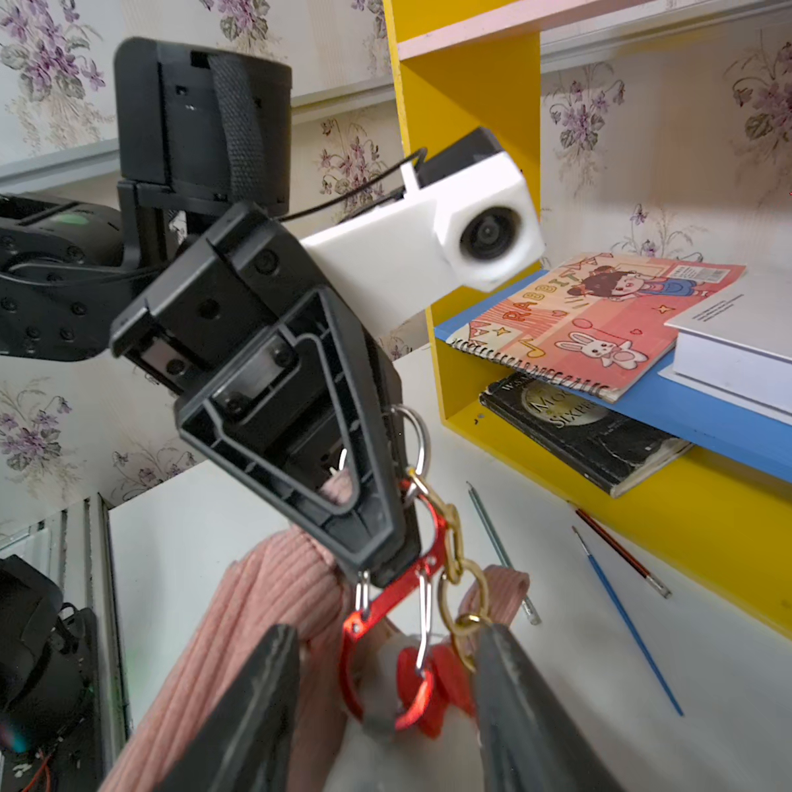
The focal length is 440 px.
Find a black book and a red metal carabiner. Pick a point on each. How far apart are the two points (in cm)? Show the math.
Black book: pixel (614, 449), depth ≈ 47.7 cm
Red metal carabiner: pixel (358, 622), depth ≈ 10.5 cm
Offset in the image plane ≈ 25.8 cm
Depth offset = 47.7 - 10.5 = 37.2 cm
Total distance = √(offset in the image plane² + depth offset²) = √(25.8² + 37.2²) = 45.3 cm
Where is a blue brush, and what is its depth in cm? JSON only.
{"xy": [574, 526], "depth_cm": 44.6}
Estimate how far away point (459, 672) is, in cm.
10.4
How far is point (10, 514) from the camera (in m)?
0.612
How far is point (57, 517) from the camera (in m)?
0.635
